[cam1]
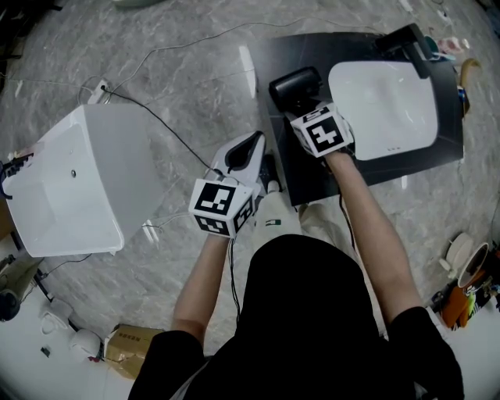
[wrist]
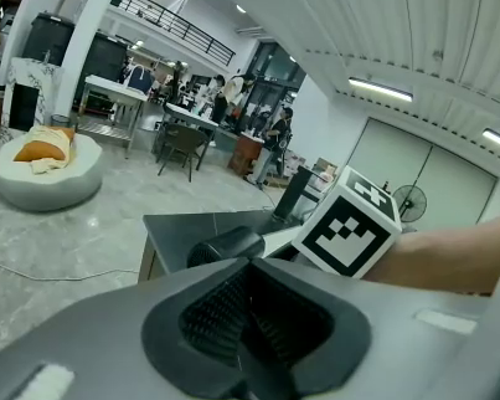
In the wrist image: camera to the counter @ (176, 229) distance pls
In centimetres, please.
35 centimetres
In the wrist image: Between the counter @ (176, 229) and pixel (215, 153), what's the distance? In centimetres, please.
323 centimetres
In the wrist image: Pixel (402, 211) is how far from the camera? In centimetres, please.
358 centimetres
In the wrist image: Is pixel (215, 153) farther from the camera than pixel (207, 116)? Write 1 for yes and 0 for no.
1
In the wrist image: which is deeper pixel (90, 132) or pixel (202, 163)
pixel (202, 163)
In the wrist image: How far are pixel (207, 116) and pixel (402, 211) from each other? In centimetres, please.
451 centimetres
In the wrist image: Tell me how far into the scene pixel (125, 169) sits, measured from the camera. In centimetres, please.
182 centimetres
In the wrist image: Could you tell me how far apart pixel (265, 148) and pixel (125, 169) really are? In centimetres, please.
216 centimetres
